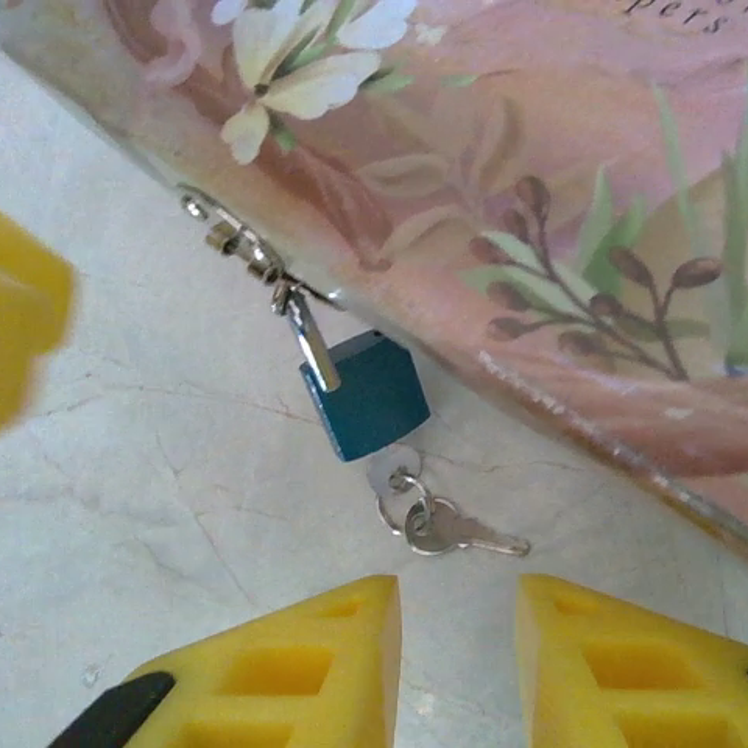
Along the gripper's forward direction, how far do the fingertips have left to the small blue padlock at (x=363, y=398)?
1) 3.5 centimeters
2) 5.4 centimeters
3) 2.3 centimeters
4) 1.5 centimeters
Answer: 2)
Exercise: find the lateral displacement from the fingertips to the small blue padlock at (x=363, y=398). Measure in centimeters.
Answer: 2.0 centimeters to the left.
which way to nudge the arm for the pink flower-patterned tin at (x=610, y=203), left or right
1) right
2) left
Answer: 1)
